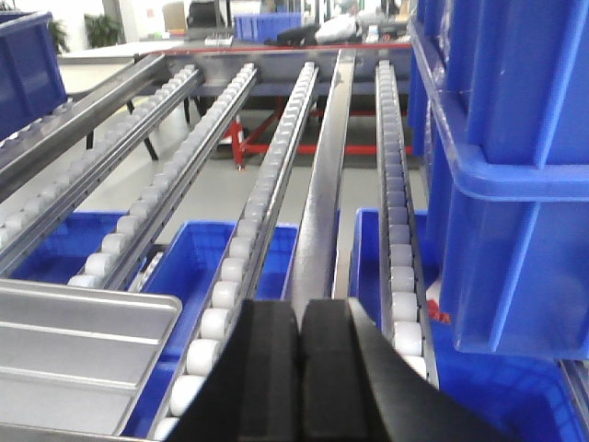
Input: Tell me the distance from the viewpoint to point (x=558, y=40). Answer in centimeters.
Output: ~22.4 cm
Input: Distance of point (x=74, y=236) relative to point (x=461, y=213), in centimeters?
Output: ~101.8 cm
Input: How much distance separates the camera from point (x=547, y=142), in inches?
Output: ~9.8 in
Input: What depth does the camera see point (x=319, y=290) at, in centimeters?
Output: ~42.8 cm
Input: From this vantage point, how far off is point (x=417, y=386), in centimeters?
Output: ~7.8 cm
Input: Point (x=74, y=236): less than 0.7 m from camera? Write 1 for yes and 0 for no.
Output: 0
